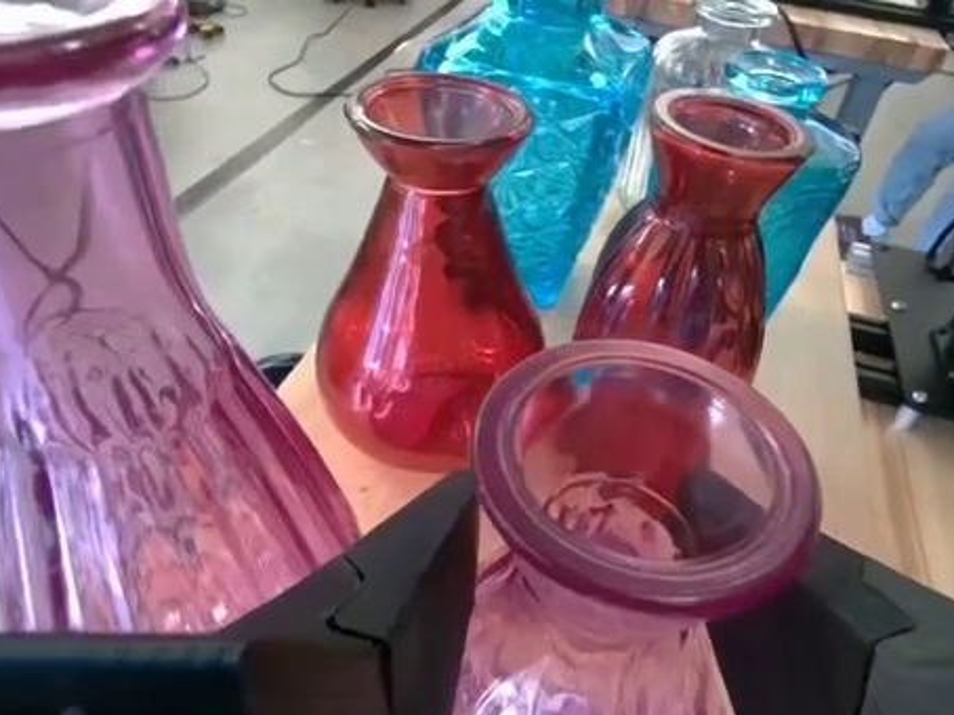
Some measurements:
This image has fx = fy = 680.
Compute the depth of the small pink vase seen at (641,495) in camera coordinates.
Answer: 9.0 cm
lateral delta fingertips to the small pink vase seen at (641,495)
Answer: right: 0.5 cm
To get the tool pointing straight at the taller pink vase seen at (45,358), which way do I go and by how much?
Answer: left: 6.0 cm / up: 3.4 cm
